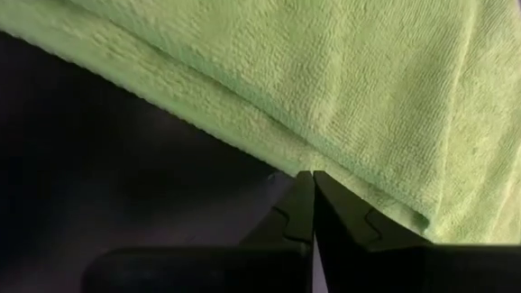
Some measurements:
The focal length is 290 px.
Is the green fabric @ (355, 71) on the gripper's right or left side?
Right
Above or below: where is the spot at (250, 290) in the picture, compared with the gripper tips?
Below
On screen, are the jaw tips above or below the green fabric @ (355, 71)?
Below
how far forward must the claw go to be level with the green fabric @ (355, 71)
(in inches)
1.3 in
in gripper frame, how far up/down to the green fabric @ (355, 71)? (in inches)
Up: 1.4 in
